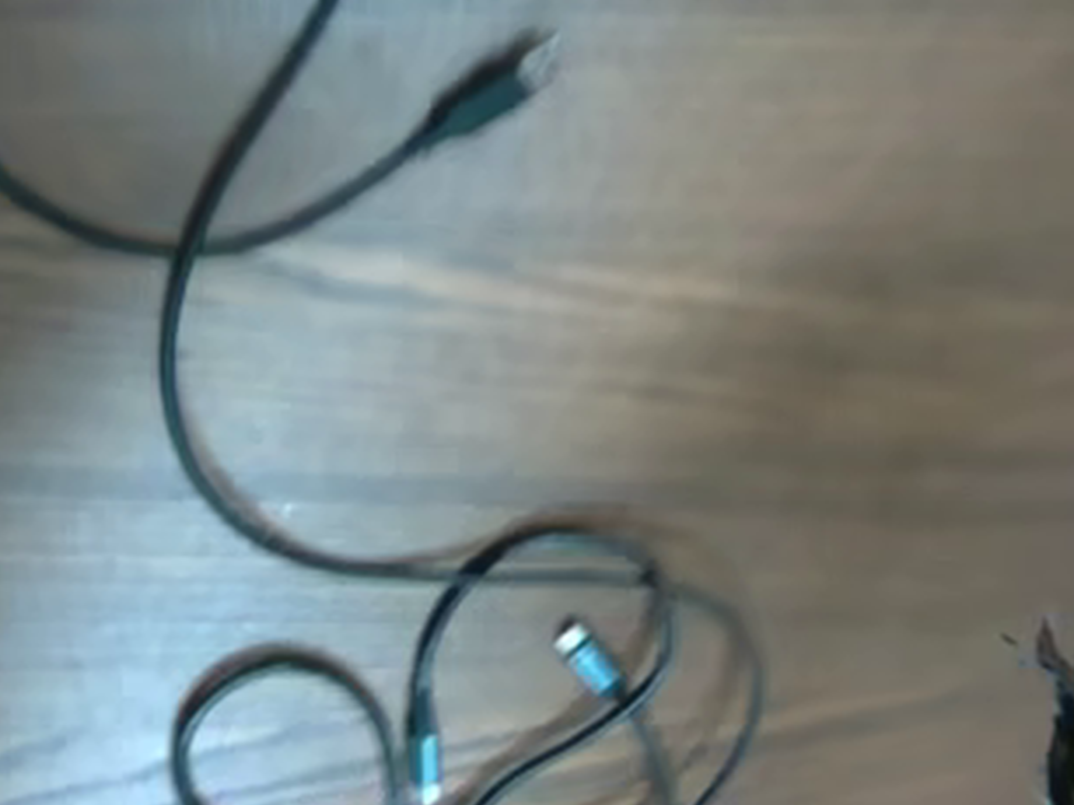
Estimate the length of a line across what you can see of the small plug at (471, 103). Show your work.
Real size ~ 5.0 cm
Endpoints: (416, 140), (559, 45)
Size in pixels = sqrt((559 - 416)**2 + (140 - 45)**2) = 172 px
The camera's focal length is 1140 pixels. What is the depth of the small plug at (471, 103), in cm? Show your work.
Distance from the camera = focal length * real size / size in pixels = 1140 * 5.0 / 172 = 33.1 cm
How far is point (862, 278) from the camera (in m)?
0.39
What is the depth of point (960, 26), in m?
0.37
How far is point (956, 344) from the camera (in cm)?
40.6
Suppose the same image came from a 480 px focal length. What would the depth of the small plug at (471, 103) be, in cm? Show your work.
Distance from the camera = focal length * real size / size in pixels = 480 * 5.0 / 172 = 14.0 cm
